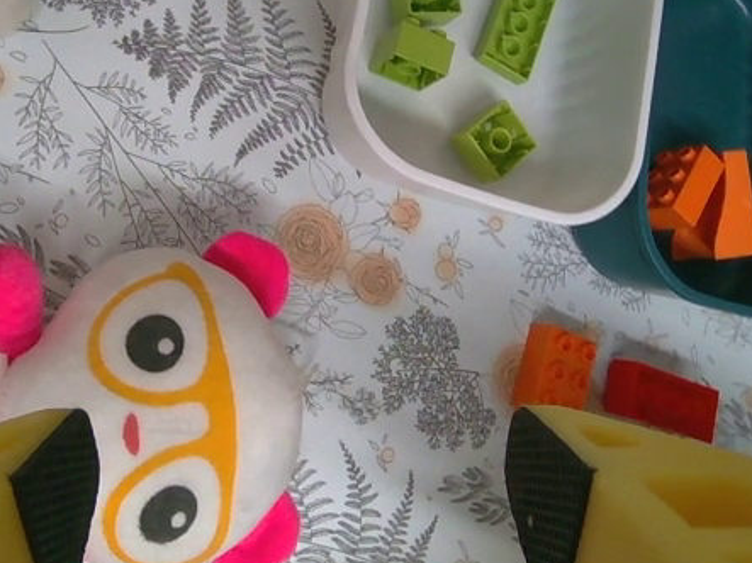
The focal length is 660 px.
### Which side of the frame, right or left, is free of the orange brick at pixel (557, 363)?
left

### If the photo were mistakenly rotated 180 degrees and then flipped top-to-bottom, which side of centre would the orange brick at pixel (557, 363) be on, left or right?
left

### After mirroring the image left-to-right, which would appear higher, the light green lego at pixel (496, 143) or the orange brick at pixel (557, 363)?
the light green lego

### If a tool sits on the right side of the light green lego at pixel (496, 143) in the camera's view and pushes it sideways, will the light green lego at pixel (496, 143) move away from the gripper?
no

